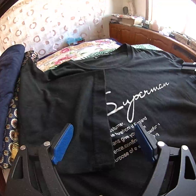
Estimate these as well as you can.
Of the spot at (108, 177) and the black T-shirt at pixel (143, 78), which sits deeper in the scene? the black T-shirt at pixel (143, 78)
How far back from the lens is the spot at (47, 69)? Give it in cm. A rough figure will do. roughly 79 centimetres
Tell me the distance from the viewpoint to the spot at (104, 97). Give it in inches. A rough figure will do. roughly 6 inches
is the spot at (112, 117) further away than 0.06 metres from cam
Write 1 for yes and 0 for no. 1
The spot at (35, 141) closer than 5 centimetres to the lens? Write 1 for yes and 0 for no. 0
